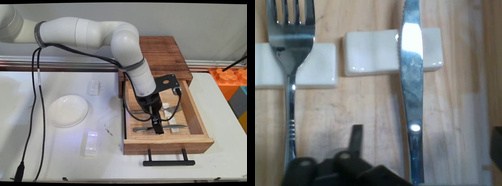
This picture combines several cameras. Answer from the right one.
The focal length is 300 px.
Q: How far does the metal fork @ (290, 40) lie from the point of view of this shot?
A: around 8.3 inches
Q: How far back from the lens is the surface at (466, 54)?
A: around 9.9 inches
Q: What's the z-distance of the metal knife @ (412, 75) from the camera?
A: around 9.1 inches
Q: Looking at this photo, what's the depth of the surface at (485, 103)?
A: around 9.8 inches
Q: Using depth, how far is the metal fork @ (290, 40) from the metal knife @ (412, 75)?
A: around 3.6 inches
